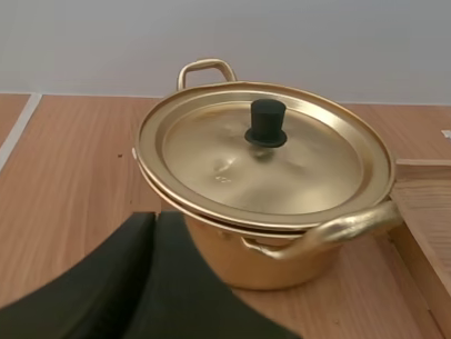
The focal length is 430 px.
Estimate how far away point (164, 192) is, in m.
0.24
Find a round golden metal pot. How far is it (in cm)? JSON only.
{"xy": [269, 263], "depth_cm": 24.5}
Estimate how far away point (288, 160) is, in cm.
26.8
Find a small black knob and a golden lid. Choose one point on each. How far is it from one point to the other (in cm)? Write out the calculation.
Small black knob: pixel (264, 121), depth ≈ 27.3 cm
Golden lid: pixel (330, 165), depth ≈ 27.3 cm
Difference across the image ≈ 5.0 cm
Depth difference = 27.3 - 27.3 = 0.0 cm
Straight-line distance = √(difference across the image² + depth difference²) = √(5.0² + 0.0²) = 5.0 cm
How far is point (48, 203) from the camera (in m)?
0.33
